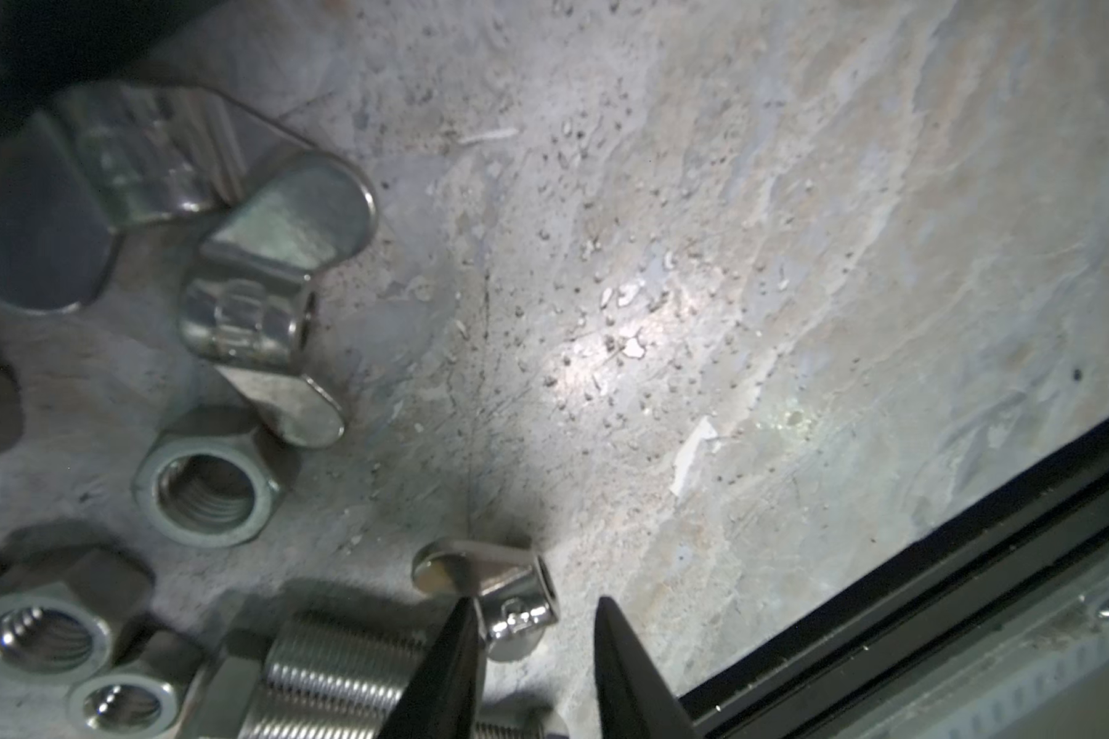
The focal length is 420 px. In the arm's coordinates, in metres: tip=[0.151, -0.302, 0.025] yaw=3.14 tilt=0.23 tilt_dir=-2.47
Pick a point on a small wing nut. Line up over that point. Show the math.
Small wing nut: at (512, 598)
Where the gripper would land: (528, 606)
Offset right in the picture: about -0.003 m
Offset up in the picture: about 0.002 m
Picture right, in the arm's axes = (cos(yaw), sin(yaw)) = (cos(3.14), sin(3.14)) = (-1.000, 0.002)
Picture up, in the arm's axes = (-sin(yaw), cos(yaw)) = (-0.002, -1.000)
Move = offset right * picture right + offset up * picture up = -0.003 * (-1.000, 0.002) + 0.002 * (-0.002, -1.000) = (0.003, -0.002) m
Target = tip + move = (0.151, -0.302) + (0.003, -0.002) = (0.154, -0.304) m
Distance to move = sqrt(0.003^2 + (-0.002)^2) = 0.004 m
Lined up before moving (within 0.02 m)? 0.004 < 0.02, so yes
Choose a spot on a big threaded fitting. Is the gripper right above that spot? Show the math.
Big threaded fitting: at (331, 672)
Where the gripper would land: (528, 606)
Offset right in the picture: about -0.045 m
Offset up in the picture: about -0.011 m
Picture right, in the arm's axes = (cos(yaw), sin(yaw)) = (cos(3.14), sin(3.14)) = (-1.000, 0.002)
Picture up, in the arm's axes = (-sin(yaw), cos(yaw)) = (-0.002, -1.000)
Move = offset right * picture right + offset up * picture up = -0.045 * (-1.000, 0.002) + (-0.011) * (-0.002, -1.000) = (0.045, 0.011) m
Target = tip + move = (0.151, -0.302) + (0.045, 0.011) = (0.196, -0.291) m
Distance to move = sqrt(0.045^2 + 0.011^2) = 0.046 m
Lined up (within 0.02 m)? 0.046 >= 0.02, so no
